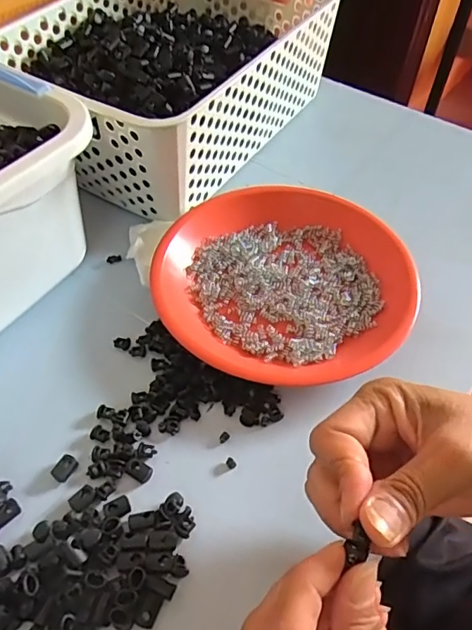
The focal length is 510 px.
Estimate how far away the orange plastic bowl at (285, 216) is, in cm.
39.6
